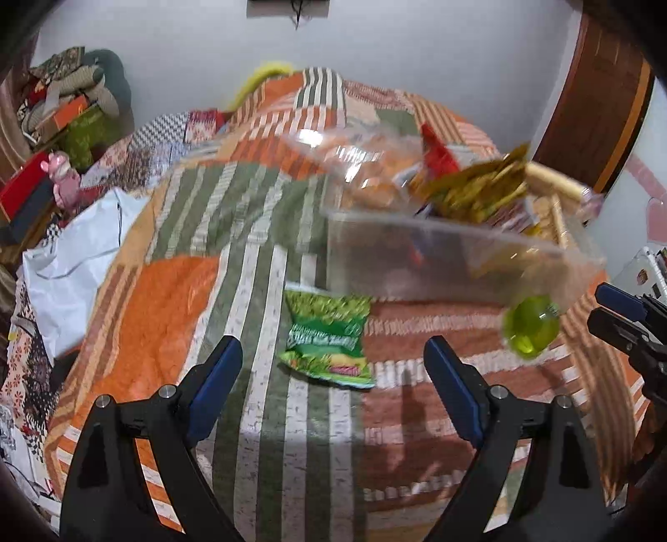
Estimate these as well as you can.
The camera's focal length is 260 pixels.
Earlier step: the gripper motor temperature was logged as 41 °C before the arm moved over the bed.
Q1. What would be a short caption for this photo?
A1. Robot gripper over a patchwork bedspread

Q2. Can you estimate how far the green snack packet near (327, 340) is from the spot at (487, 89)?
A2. It comes to 199 centimetres.

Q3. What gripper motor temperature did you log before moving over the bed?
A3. I logged a gripper motor temperature of 41 °C.

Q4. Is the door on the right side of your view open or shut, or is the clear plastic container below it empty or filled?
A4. The clear plastic container has several packets and other items in it.

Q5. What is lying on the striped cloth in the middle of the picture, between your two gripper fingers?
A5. It is a small, shiny green packet that looks like a snack bag.

